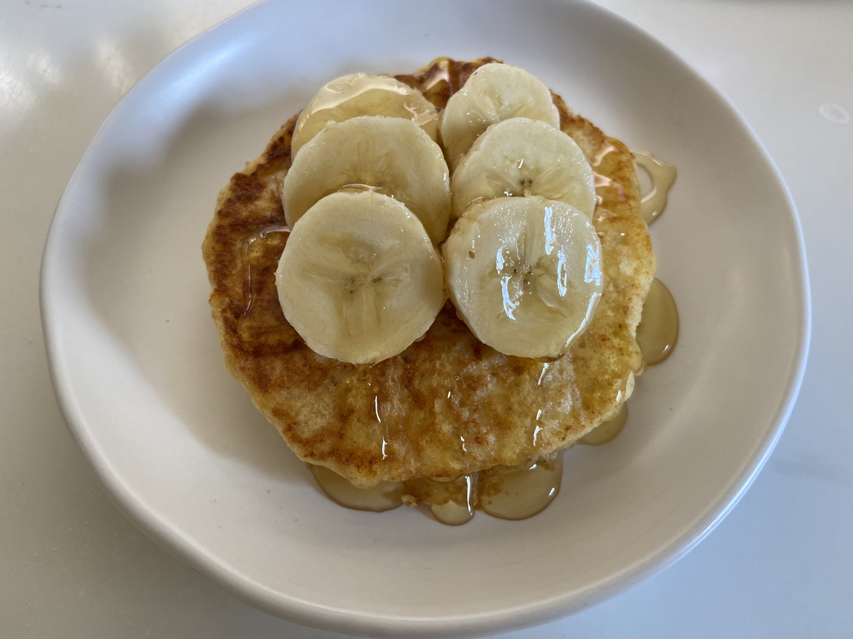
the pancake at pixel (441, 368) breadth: 9.5 cm.
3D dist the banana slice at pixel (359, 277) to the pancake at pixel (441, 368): 2.8 cm.
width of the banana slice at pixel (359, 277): 3.4 cm.
